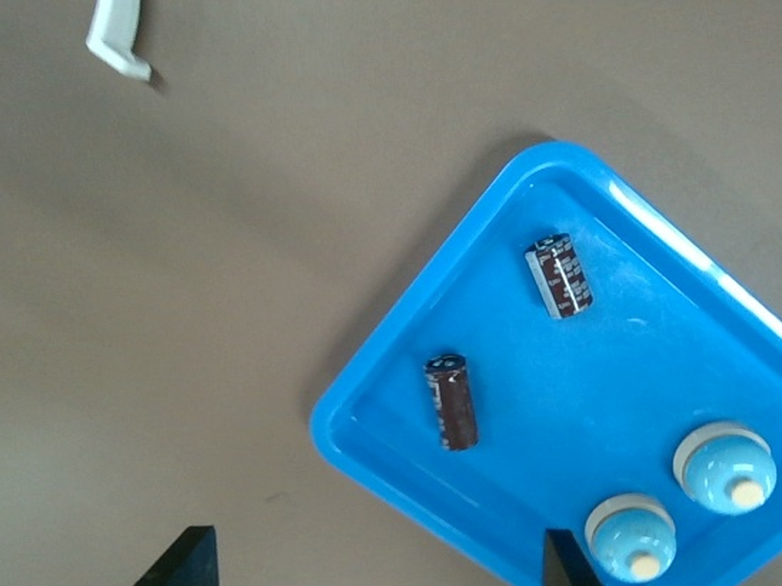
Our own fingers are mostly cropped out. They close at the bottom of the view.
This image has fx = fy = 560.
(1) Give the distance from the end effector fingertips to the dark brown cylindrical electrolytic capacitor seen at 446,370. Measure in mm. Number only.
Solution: 206
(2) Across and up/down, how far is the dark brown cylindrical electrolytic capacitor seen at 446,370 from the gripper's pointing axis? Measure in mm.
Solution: right: 31; up: 31
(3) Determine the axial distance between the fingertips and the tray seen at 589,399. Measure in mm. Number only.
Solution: 231
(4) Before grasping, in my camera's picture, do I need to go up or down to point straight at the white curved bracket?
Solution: up
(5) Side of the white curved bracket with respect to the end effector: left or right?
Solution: left
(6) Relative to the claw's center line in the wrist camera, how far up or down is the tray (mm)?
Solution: up: 6
